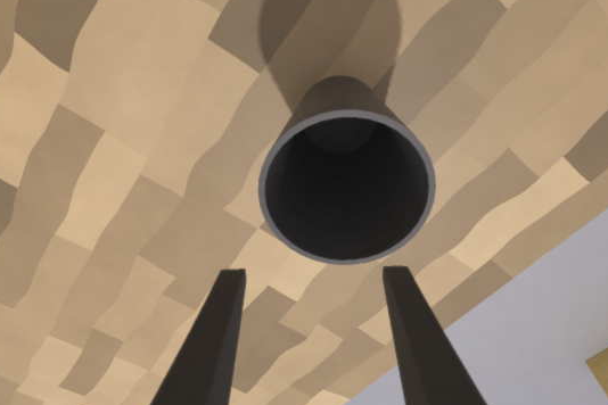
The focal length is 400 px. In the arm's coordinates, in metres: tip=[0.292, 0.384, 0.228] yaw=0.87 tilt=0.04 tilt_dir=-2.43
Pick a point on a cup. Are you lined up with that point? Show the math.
Cup: at (345, 176)
Going straight down, the gripper lands at: (320, 99)
Offset right in the image ~ 0.016 m
Offset up in the image ~ -0.042 m
Image right, in the arm's axes = (cos(yaw), sin(yaw)) = (cos(0.87), sin(0.87)) = (0.645, 0.764)
Image up, in the arm's axes = (-sin(yaw), cos(yaw)) = (-0.764, 0.645)
Move = offset right * image right + offset up * image up = 0.016 * (0.645, 0.764) + (-0.042) * (-0.764, 0.645) = (0.042, -0.015) m
New position = tip + move = (0.292, 0.384) + (0.042, -0.015) = (0.334, 0.369) m
Length of the move = sqrt(0.042**2 + (-0.015)**2) = 0.045 m
Lined up (within 0.02 m)? 0.045 >= 0.02, so no
